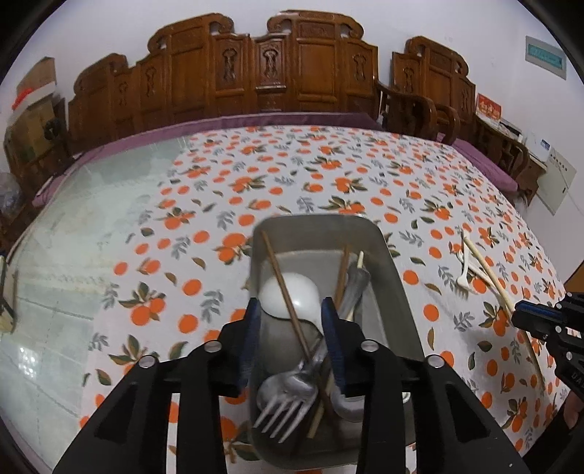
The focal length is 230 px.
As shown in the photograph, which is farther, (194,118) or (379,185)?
(194,118)

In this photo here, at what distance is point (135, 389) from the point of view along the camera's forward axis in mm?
50

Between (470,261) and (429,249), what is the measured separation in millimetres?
77

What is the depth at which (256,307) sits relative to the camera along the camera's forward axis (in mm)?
108

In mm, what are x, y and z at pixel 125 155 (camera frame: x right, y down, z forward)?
(-505, -283, 499)

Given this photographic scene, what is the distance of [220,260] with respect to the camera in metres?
0.247

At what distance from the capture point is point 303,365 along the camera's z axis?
0.171 metres

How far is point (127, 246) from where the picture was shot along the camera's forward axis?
0.257 meters

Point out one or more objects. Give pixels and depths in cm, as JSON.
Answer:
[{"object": "white spoon", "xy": [292, 295], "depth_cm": 19.1}, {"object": "metal fork", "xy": [292, 394], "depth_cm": 13.6}, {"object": "white plastic cutlery", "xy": [463, 278], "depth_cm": 22.7}, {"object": "metal tray", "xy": [395, 288], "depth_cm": 17.5}]

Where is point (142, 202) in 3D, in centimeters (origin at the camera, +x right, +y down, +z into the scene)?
(-26.4, -8.2, 32.9)

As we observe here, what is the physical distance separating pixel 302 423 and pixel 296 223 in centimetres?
18.5

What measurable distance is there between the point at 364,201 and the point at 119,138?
4.987ft

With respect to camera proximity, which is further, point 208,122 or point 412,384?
point 208,122

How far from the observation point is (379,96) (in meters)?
0.944

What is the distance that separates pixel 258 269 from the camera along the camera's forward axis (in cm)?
21.7

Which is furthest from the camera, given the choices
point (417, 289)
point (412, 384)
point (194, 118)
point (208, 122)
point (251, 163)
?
point (194, 118)

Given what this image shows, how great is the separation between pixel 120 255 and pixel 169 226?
0.281ft

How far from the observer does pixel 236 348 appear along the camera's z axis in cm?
7.8
